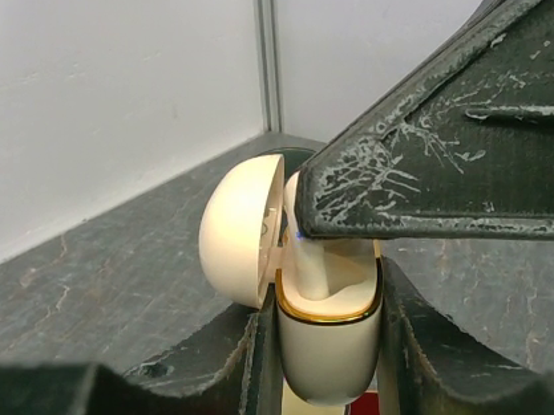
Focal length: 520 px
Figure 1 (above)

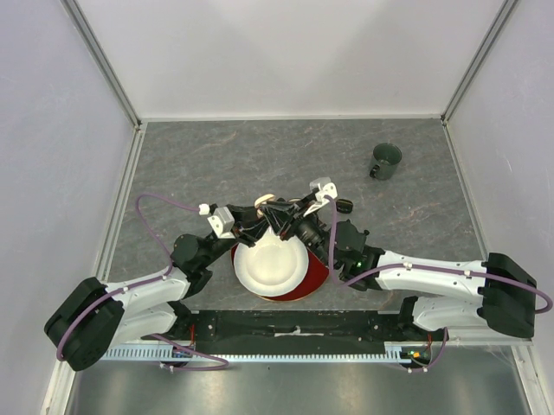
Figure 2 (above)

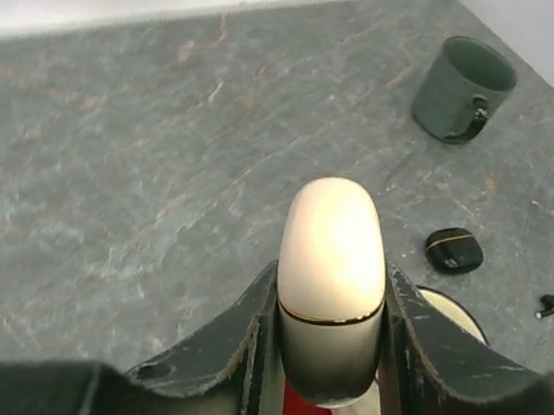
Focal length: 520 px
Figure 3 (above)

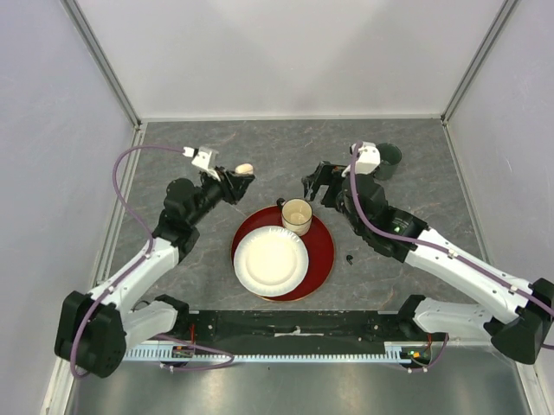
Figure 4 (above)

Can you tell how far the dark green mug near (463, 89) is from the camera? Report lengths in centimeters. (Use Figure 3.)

51.6

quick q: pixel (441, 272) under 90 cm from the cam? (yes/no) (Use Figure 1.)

Yes.

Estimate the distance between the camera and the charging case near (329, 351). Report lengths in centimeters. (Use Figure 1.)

10.1

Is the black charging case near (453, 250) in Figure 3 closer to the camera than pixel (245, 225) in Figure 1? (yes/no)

No.

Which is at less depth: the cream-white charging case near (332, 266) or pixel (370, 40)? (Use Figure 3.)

cream-white charging case near (332, 266)

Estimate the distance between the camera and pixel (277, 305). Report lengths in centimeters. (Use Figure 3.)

11.3

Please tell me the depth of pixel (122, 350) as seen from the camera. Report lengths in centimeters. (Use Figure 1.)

48.9

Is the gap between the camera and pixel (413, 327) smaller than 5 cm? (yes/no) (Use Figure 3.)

No.

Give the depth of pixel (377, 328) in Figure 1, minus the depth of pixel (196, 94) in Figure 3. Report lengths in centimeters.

-41.9

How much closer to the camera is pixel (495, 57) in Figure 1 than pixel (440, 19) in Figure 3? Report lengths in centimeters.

66.2

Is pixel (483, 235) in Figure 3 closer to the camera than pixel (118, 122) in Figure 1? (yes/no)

Yes.

